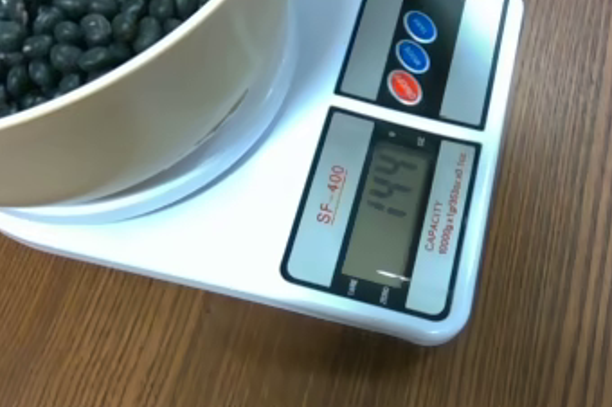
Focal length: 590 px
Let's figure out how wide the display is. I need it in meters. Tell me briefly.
About 0.020 m.
